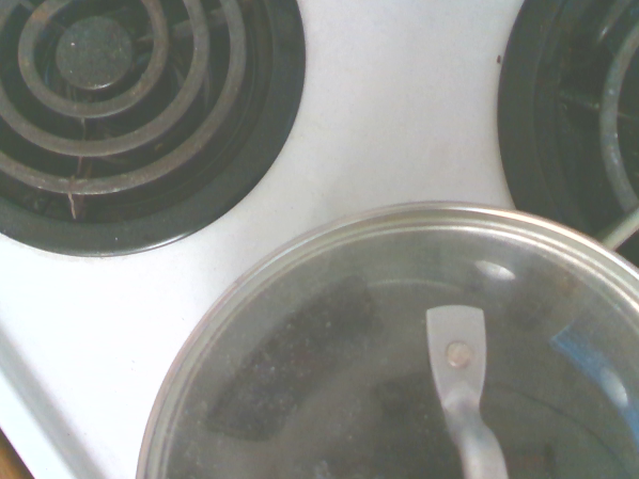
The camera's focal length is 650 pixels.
range to point x=548, y=37 ... 29.2 cm
point x=626, y=65 range from camera ... 27.9 cm
range to point x=110, y=336 ... 28.6 cm
point x=244, y=248 depth estimate ... 29.0 cm
point x=379, y=8 distance from lens ... 30.1 cm
range to point x=363, y=26 ... 30.0 cm
point x=529, y=118 camera distance ... 28.5 cm
